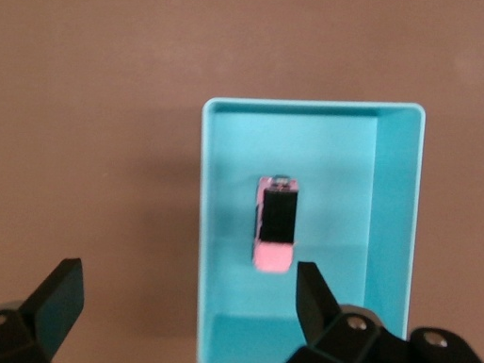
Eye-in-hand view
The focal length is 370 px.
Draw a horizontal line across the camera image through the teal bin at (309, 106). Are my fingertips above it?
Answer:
No.
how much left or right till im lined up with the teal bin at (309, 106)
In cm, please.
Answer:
Right 11.6cm.
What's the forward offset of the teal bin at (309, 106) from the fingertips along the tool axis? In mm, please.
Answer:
252mm.
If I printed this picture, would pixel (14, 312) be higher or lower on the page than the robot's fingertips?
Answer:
Lower.
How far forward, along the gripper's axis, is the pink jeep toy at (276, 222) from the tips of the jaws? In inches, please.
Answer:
11.2in.
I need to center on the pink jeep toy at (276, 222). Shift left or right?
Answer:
Right.
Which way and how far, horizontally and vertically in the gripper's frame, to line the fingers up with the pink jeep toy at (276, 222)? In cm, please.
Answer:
Right 8.8cm, then down 7.8cm.
